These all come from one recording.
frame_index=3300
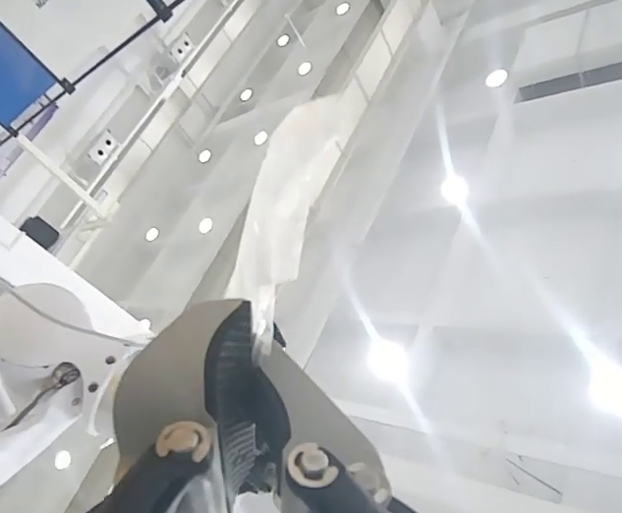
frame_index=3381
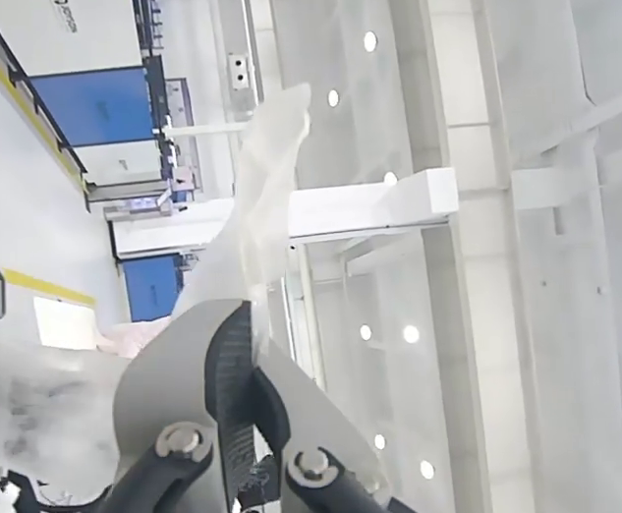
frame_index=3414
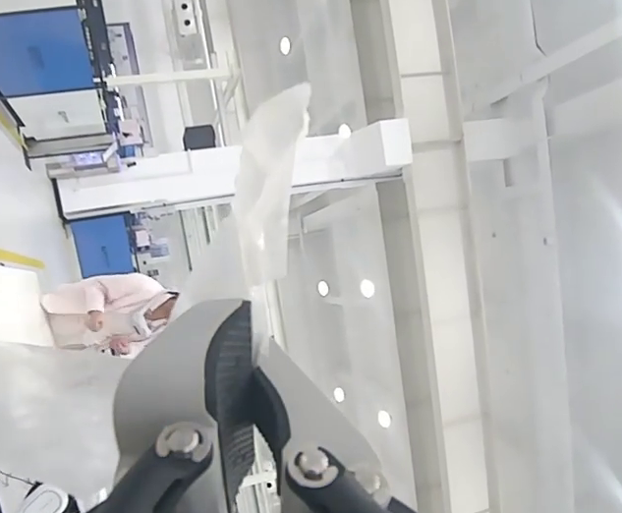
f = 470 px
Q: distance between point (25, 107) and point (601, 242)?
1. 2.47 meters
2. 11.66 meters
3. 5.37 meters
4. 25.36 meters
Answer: 3
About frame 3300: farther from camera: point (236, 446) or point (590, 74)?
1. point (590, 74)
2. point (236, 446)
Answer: 1
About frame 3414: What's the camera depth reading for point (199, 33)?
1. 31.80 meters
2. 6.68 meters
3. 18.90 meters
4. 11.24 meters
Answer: 2
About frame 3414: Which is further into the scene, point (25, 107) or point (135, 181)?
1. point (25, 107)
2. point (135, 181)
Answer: 2
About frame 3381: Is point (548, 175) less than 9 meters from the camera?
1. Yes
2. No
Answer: 1
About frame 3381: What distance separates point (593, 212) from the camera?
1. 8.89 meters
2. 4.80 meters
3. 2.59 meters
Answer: 2
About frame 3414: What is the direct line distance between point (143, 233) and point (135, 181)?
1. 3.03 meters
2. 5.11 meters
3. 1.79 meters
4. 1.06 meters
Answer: 4
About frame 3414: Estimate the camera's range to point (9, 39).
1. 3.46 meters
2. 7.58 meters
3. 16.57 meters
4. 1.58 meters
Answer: 1
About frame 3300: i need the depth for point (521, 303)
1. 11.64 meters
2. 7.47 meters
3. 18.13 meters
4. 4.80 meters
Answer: 4
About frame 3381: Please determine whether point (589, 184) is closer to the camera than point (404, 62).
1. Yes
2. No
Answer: 1
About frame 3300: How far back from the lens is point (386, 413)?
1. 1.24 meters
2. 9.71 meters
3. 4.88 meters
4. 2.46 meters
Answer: 3
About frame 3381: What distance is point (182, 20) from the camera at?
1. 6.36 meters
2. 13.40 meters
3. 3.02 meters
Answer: 1
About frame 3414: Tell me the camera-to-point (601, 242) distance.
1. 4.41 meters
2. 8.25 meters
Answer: 1
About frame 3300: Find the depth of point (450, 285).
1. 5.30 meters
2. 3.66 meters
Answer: 1
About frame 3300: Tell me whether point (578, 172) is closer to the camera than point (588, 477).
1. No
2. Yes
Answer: 1
